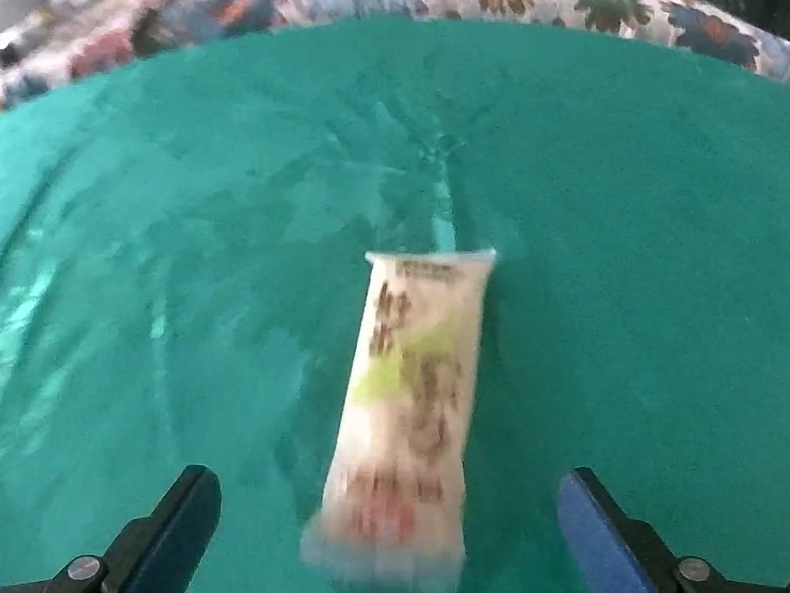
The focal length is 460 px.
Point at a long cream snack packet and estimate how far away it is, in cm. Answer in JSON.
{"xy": [409, 418], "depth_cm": 11.7}
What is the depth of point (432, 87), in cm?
20.4
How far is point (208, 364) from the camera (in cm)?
14.3
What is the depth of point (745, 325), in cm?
13.6
